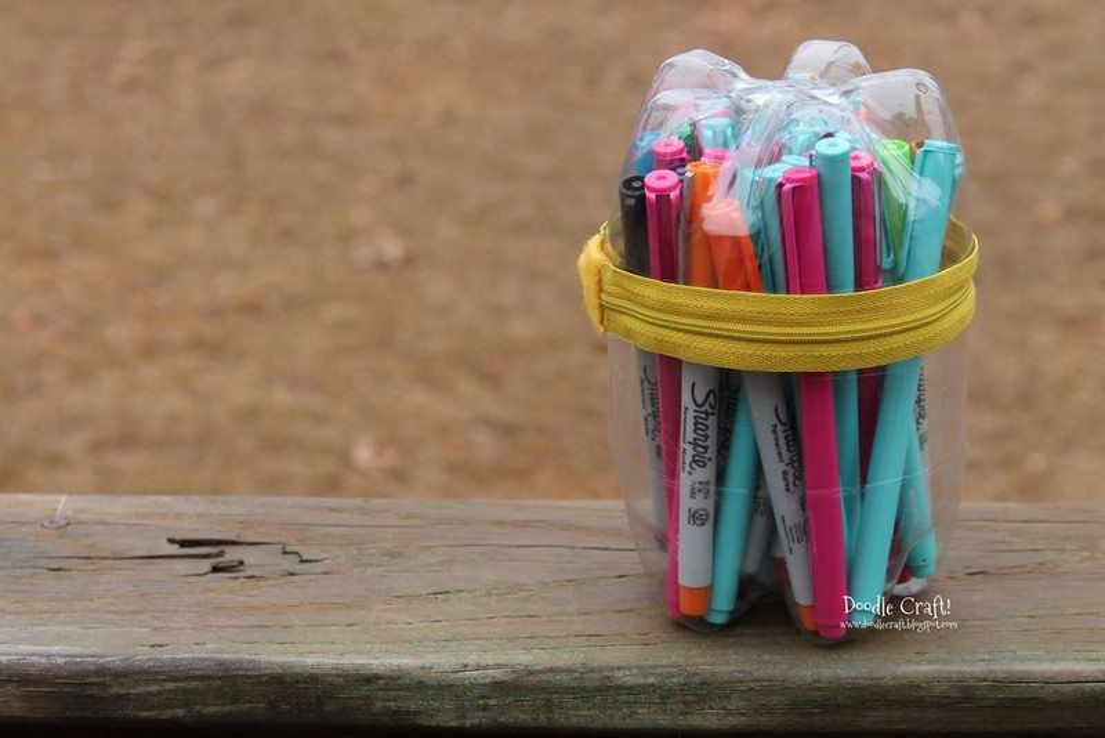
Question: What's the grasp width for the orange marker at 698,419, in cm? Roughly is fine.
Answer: Probably around 1 cm.

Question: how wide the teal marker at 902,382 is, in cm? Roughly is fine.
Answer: Just about 1 cm.

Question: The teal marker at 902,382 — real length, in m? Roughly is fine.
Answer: Roughly 0.15 m at its longest.

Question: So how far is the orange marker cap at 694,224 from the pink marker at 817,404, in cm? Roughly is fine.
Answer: Close to 7 cm.

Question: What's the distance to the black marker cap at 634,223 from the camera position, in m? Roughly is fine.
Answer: Somewhere near 0.63 m.

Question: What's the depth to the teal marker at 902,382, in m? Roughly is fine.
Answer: 0.64 m or so.

